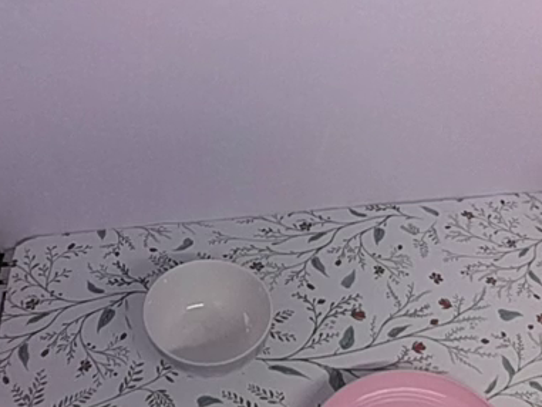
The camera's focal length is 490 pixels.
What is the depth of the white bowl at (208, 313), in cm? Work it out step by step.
True size ~ 11.4 cm
Opposite edges: (144, 317), (271, 317)
Size in pixels = 271 - 144 = 127 px
Depth = focal length * true size / size in pixels = 490 * 11.4 / 127 = 44.0 cm
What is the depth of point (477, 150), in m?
0.641
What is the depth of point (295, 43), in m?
0.471
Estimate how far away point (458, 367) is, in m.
0.472
